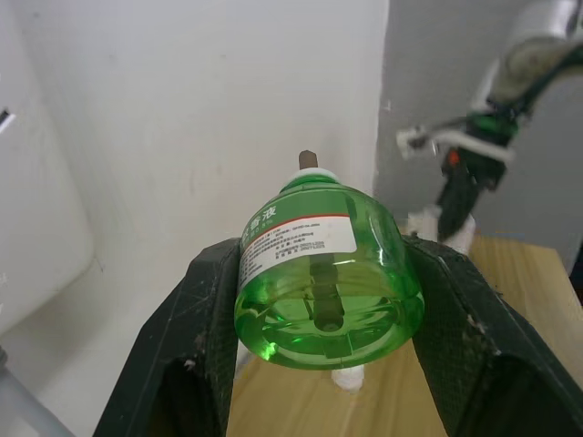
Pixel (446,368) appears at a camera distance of 7 cm.
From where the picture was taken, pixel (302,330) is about 8 cm away.
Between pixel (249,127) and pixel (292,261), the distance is 23 cm.
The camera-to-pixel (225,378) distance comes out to 7 cm.
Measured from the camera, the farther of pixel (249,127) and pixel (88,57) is pixel (249,127).
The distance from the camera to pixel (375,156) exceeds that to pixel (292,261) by 57 cm.
